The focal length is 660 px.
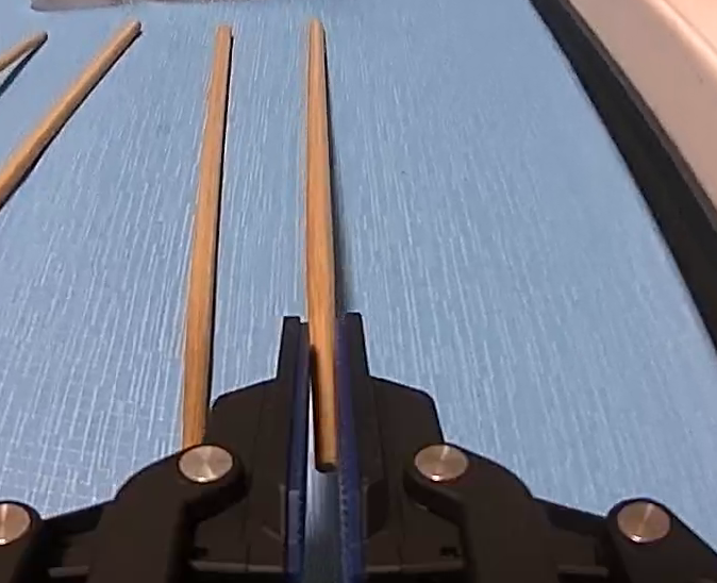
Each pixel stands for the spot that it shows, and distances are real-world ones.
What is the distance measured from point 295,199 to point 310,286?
0.138ft

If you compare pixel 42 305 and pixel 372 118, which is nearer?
pixel 42 305

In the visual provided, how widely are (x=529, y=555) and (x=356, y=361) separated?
0.051 m

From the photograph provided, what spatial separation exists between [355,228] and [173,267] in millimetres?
58

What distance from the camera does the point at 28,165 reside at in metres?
0.217

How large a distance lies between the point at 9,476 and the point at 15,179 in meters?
0.118

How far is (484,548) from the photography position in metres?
0.070

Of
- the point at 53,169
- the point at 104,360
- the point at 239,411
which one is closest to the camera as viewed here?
the point at 239,411

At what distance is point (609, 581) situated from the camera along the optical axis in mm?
70

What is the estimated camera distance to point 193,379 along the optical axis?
16.3cm

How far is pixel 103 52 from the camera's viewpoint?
0.267 meters

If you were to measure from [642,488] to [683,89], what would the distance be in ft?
0.449

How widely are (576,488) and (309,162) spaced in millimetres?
140

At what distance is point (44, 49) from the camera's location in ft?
0.915

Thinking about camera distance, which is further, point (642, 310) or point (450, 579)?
point (642, 310)

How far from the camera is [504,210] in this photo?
0.212 m

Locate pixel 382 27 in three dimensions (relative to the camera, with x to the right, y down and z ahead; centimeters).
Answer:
(1.2, -12.6, 29.4)

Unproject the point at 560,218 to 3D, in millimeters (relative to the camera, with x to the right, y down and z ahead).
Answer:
(67, -23, 210)

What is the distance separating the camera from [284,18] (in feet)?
0.984

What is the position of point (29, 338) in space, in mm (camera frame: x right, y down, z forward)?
(-92, 16, 168)

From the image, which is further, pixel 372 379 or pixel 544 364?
pixel 544 364

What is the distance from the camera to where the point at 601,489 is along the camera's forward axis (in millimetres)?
149

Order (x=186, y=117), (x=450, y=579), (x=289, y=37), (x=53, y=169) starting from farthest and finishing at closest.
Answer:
(x=289, y=37) > (x=186, y=117) > (x=53, y=169) > (x=450, y=579)
